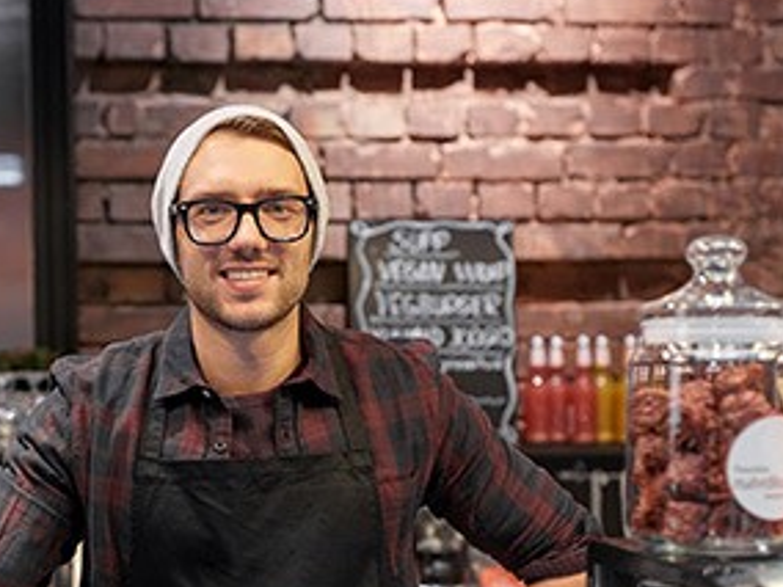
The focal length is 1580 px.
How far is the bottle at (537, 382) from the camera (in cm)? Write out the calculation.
Edge pixels: (535, 334), (535, 444)
Physical size ≈ 26.1 cm
Size in the image = 444 − 334 = 110 px
Distance = focal length × physical size / size in the image = 1580 × 26.1 / 110 = 374.9 cm
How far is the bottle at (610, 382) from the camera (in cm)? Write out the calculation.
Edge pixels: (606, 335), (610, 444)
Physical size ≈ 25.9 cm
Size in the image = √((610 − 606)² + (444 − 335)²) = 109 px
Distance = focal length × physical size / size in the image = 1580 × 25.9 / 109 = 375.4 cm
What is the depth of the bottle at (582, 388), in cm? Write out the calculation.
Edge pixels: (585, 334), (583, 444)
Physical size ≈ 26.0 cm
Size in the image = √((585 − 583)² + (444 − 334)²) = 110 px
Distance = focal length × physical size / size in the image = 1580 × 26.0 / 110 = 373.5 cm
